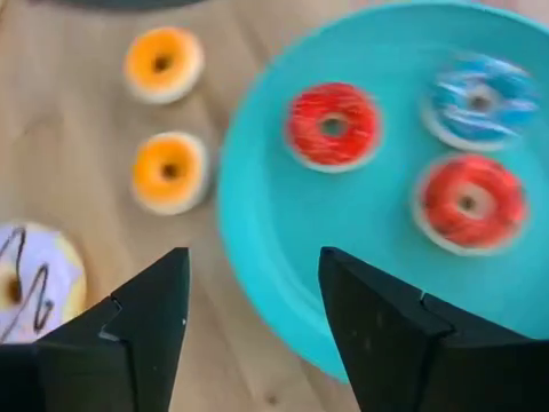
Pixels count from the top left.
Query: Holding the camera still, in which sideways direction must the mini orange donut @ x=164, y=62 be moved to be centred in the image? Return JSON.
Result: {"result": "right"}
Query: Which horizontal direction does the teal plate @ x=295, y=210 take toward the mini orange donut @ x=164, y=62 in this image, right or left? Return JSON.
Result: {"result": "left"}
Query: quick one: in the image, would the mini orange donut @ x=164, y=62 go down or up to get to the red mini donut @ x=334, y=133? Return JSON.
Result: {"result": "down"}
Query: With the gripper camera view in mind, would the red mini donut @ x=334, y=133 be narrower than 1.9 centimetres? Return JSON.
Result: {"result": false}
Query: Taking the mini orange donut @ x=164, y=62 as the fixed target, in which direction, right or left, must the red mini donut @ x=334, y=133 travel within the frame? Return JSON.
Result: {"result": "left"}
